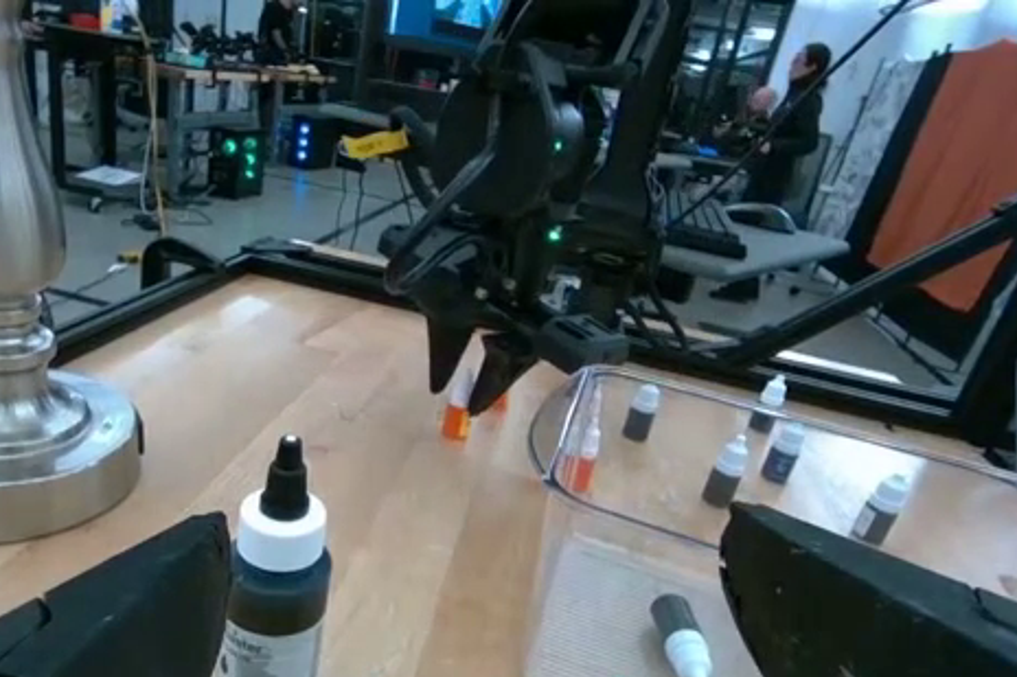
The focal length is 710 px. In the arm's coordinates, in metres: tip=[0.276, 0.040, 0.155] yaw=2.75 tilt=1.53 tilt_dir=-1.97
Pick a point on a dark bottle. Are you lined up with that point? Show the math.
Dark bottle: pixel (266, 667)
Where the gripper would land if it went straight down: below the picture
Offset right in the picture ≈ -0.036 m
Offset up in the picture ≈ 0.088 m
Picture right, in the arm's axes = (cos(yaw), sin(yaw)) = (cos(2.75), sin(2.75)) = (-0.924, 0.382)
Picture up, in the arm's axes = (-sin(yaw), cos(yaw)) = (-0.382, -0.924)
Move = offset right × picture right + offset up × picture up = -0.036 × (-0.924, 0.382) + 0.088 × (-0.382, -0.924) = (0.000, -0.095) m
New position = tip + move = (0.276, 0.040) + (0.000, -0.095) = (0.276, -0.055) m
Distance to move = √(0.000² + (-0.095)²) = 0.095 m
Lined up (within 0.02 m)? 0.095 ≥ 0.02, so no
